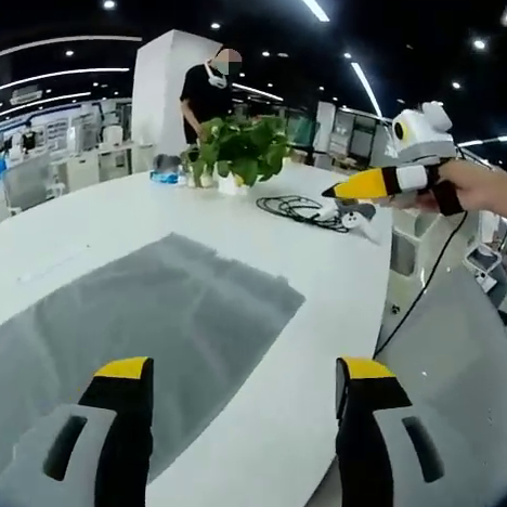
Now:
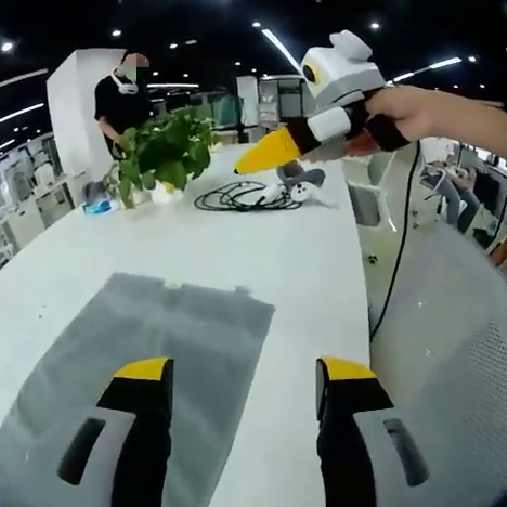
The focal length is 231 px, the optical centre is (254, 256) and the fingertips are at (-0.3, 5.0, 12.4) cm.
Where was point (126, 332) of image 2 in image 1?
[172, 278]
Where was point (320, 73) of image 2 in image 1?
[408, 133]
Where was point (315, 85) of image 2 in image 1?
[402, 141]
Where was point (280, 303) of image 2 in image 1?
[310, 298]
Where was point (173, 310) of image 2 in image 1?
[220, 275]
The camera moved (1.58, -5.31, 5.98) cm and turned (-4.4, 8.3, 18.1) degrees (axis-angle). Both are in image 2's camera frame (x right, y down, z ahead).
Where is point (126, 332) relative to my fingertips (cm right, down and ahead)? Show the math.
Match in image 1: (172, 278)
Lens distortion: too large to triangulate
Depth by eye ≈ 29.9 cm
Right of the camera ≈ -19.6 cm
Down from the camera ≈ 11.5 cm
Offset = (right, down, depth) − fingertips = (-19.6, 11.5, 29.9) − (-0.3, 5.0, 12.4) = (-19.3, 6.5, 17.5) cm
Between the fingers? no
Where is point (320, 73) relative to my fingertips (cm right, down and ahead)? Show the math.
Match in image 1: (408, 133)
Lens distortion: too large to triangulate
Depth by eye ≈ 16.1 cm
Right of the camera ≈ 6.3 cm
Down from the camera ≈ -17.5 cm
Offset = (right, down, depth) − fingertips = (6.3, -17.5, 16.1) − (-0.3, 5.0, 12.4) = (6.6, -22.5, 3.7) cm
Between the fingers? no
